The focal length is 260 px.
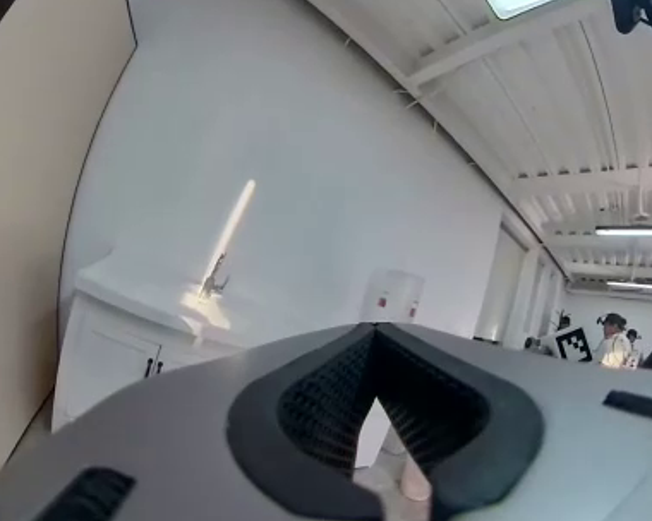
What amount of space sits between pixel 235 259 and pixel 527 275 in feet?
14.49

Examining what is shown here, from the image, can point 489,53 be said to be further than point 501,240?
No

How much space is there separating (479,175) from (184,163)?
2.90m

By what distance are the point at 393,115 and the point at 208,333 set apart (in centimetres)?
197.5

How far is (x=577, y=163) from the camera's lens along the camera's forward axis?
1770 mm

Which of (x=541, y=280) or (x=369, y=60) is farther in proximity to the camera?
(x=541, y=280)

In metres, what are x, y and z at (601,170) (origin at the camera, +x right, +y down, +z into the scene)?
(2.817, -0.777, 1.652)

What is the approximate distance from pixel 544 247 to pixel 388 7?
4511 mm

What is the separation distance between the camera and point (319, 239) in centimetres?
172.5

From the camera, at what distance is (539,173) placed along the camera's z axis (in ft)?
7.38

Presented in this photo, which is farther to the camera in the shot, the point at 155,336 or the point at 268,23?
the point at 268,23

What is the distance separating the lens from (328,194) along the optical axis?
5.588ft

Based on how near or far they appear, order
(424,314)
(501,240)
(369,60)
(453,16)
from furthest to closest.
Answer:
(501,240) > (424,314) > (369,60) > (453,16)

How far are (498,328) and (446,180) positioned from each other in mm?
2650

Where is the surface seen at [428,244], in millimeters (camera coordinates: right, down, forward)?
(919, -126, 2236)

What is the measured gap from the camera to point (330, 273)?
1799 millimetres

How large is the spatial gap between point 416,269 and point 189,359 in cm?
180.2

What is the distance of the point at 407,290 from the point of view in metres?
1.64

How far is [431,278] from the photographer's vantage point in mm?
2314

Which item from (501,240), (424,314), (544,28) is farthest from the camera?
(501,240)

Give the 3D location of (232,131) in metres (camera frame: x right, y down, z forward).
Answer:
(-0.563, -0.715, 1.356)

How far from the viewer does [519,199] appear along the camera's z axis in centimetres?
271.6

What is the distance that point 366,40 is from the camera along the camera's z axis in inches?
55.58
